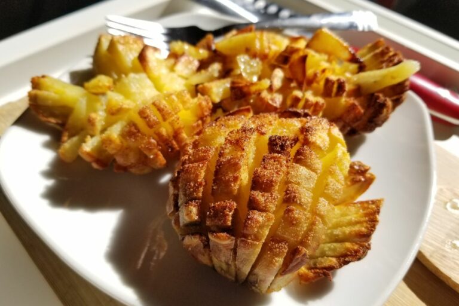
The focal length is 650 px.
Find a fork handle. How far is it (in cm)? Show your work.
Pixel: (324, 21)
Endpoints: (255, 24), (376, 20)
Size in the image = sqrt((376 - 255)^2 + (24 - 20)^2) = 121 px
Real size ≈ 7.8 cm
Depth = focal length * real size / size in the image = 650 * 7.8 / 121 = 41.9 cm
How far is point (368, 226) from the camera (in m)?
0.288
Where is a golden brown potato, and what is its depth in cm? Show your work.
Pixel: (310, 77)
Endpoints: (206, 63), (407, 88)
Size in the image = sqrt((407 - 206)^2 + (88 - 63)^2) = 203 px
Real size ≈ 10.6 cm
Depth = focal length * real size / size in the image = 650 * 10.6 / 203 = 33.9 cm
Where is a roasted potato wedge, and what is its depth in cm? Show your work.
Pixel: (272, 199)
Endpoints: (171, 183), (378, 214)
Size in the image = sqrt((378 - 171)^2 + (214 - 183)^2) = 209 px
Real size ≈ 9.0 cm
Depth = focal length * real size / size in the image = 650 * 9.0 / 209 = 28.0 cm
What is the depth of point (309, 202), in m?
0.276
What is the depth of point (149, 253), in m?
0.304
